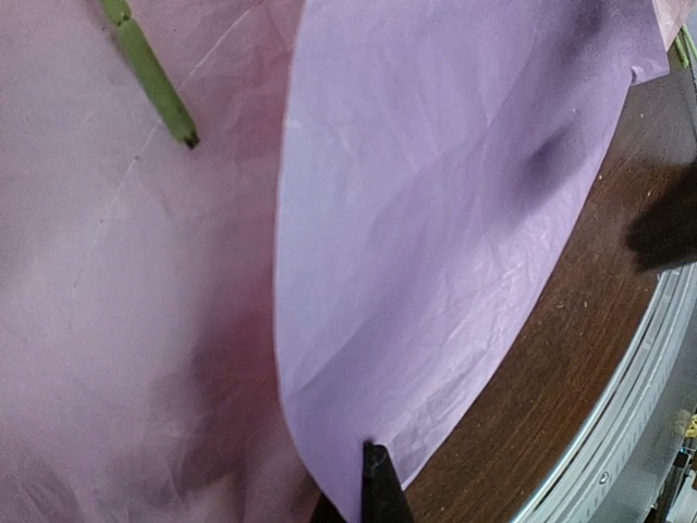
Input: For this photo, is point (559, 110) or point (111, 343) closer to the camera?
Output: Point (111, 343).
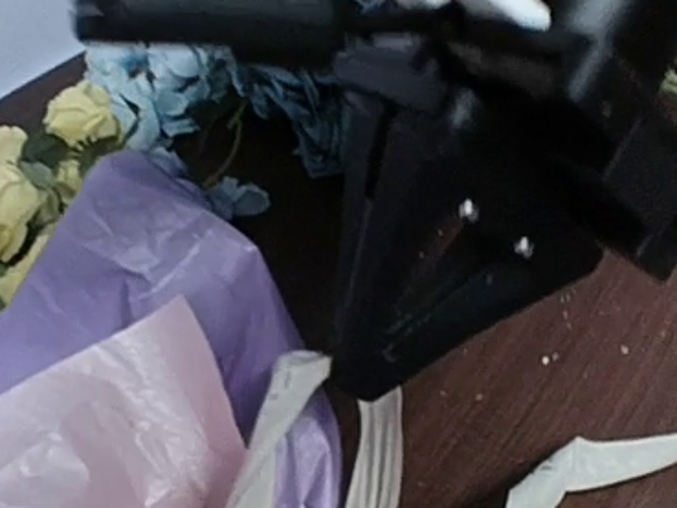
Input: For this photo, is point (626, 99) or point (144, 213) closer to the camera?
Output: Point (626, 99).
